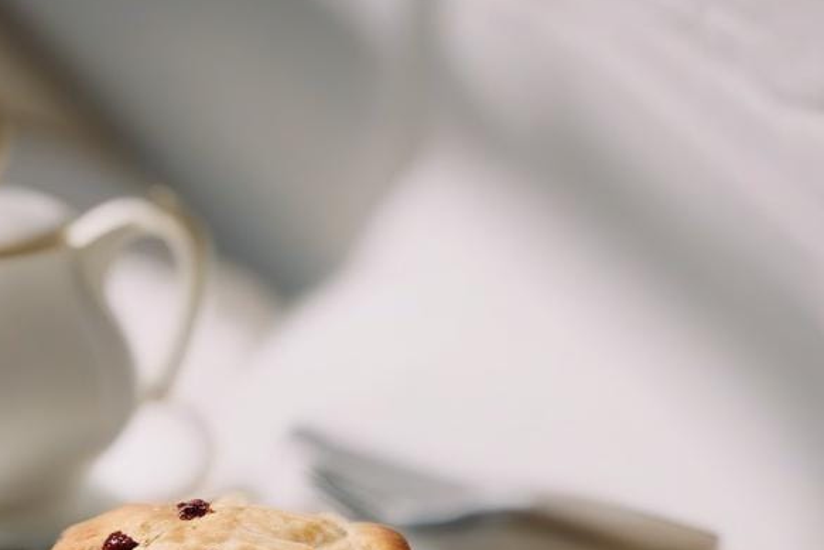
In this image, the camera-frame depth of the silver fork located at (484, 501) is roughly 91.2 cm.
